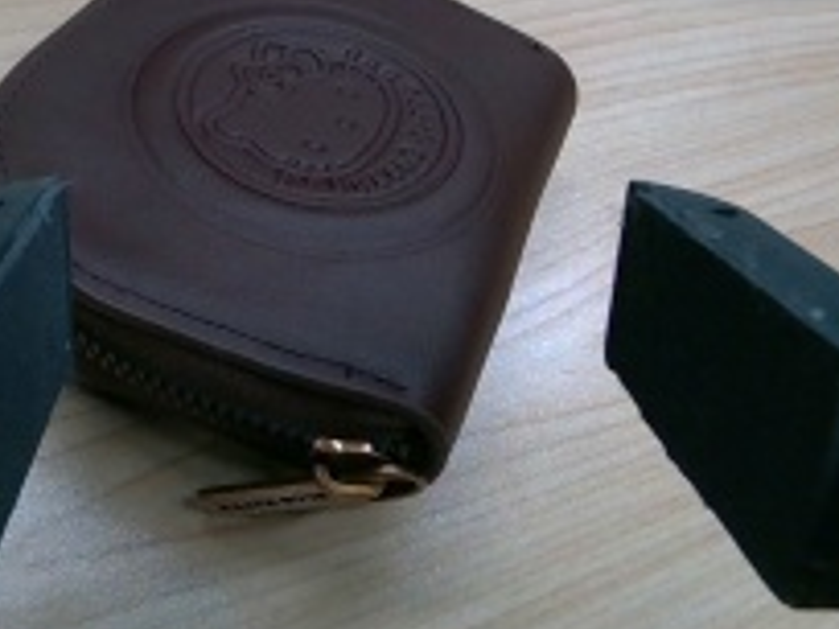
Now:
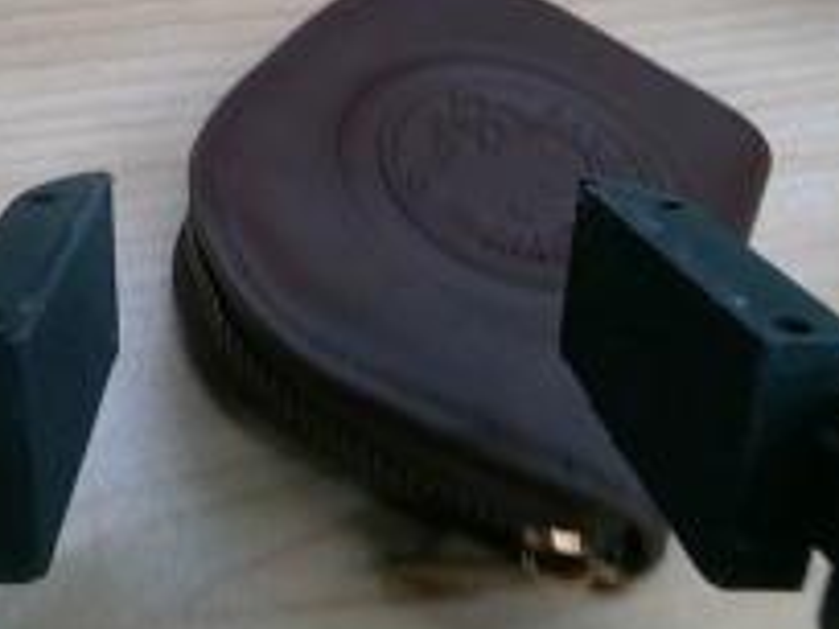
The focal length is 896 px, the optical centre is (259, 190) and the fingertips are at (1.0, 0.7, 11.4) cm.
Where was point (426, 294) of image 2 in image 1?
[216, 228]
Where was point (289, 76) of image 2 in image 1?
[88, 39]
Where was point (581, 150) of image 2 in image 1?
[378, 84]
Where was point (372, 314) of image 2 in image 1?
[160, 251]
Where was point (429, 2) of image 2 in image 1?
out of view
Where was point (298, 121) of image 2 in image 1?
[94, 81]
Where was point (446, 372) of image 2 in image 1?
[232, 297]
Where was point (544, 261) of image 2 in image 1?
[334, 186]
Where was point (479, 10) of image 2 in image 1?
out of view
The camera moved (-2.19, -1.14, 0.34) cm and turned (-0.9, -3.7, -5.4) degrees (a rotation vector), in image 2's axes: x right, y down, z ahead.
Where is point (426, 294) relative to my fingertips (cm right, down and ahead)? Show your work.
Same point in image 1: (216, 228)
Lens distortion: small
With the camera's turn undone = (216, 228) rotated by (0.9, 3.7, 5.4) degrees = (271, 212)
Parallax in x = 271 − 426 = -155 px
Pixels from centre = 271 − 259 = 12 px
Depth = (focal length × move right − pixels from centre × move ahead) ÷ parallax = (896 × (-2.19) − 12 × 0.34) ÷ (-155) = (-1962.24 − 4.08) ÷ (-155) = -1966.32 ÷ (-155) = 12.7 cm
Right of the camera = (x − centre x) × depth ÷ focal length = (426 − 259) × 12.7 ÷ 896 = 2.4 cm
Down from the camera = (y − centre y) × depth ÷ focal length = (294 − 190) × 12.7 ÷ 896 = 1.5 cm
From the fingertips = (right, down, depth) − fingertips = (2.4, 1.5, 12.7) − (1.0, 0.7, 11.4) = (1.4, 0.8, 1.3) cm
Between the fingers? maybe
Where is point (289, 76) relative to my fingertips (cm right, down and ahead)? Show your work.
Same point in image 1: (88, 39)
Lens distortion: small
With the camera's turn undone = (88, 39) rotated by (0.9, 3.7, 5.4) degrees = (162, 13)
Parallax in x = 162 − 289 = -127 px
Pixels from centre = 162 − 259 = -97 px
Depth = (focal length × move right − pixels from centre × move ahead) ÷ parallax = (896 × (-2.19) − (-97) × 0.34) ÷ (-127) = (-1962.24 − (-32.98)) ÷ (-127) = -1929.26 ÷ (-127) = 15.2 cm
Right of the camera = (x − centre x) × depth ÷ focal length = (289 − 259) × 15.2 ÷ 896 = 0.5 cm
Down from the camera = (y − centre y) × depth ÷ focal length = (76 − 190) × 15.2 ÷ 896 = -1.9 cm
From the fingertips = (right, down, depth) − fingertips = (0.5, -1.9, 15.2) − (1.0, 0.7, 11.4) = (-0.5, -2.6, 3.8) cm
Between the fingers? no
